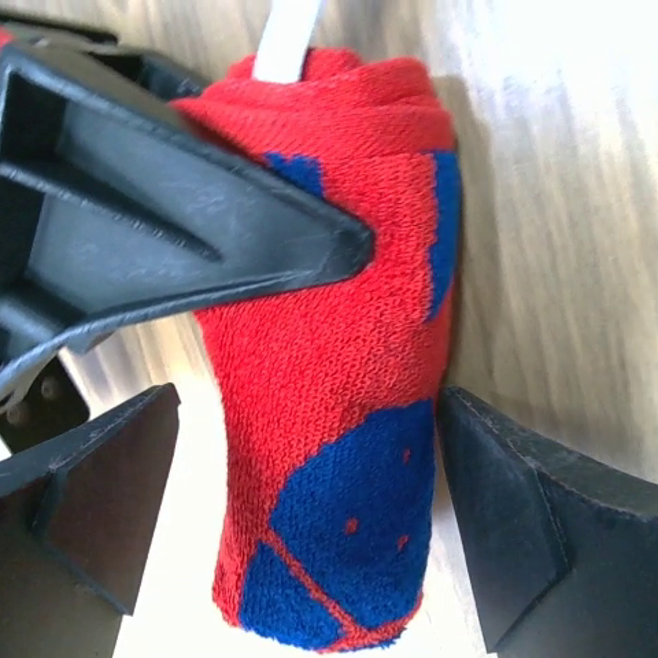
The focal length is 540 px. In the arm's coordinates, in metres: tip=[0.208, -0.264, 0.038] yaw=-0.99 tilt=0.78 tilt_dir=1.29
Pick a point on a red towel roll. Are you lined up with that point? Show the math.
Red towel roll: pixel (331, 468)
Going straight down, the gripper lands at: (306, 395)
Gap right in the picture: about 0.023 m
Gap up in the picture: about -0.003 m
Picture right, in the arm's axes = (cos(yaw), sin(yaw)) = (cos(-0.99), sin(-0.99)) = (0.549, -0.836)
Picture up, in the arm's axes = (-sin(yaw), cos(yaw)) = (0.836, 0.549)
Move = gap right * picture right + gap up * picture up = 0.023 * (0.549, -0.836) + (-0.003) * (0.836, 0.549) = (0.010, -0.021) m
New position = tip + move = (0.208, -0.264) + (0.010, -0.021) = (0.218, -0.285) m
Distance to move = sqrt(0.010^2 + (-0.021)^2) = 0.023 m
Lined up (within 0.02 m)? 0.023 >= 0.02, so no
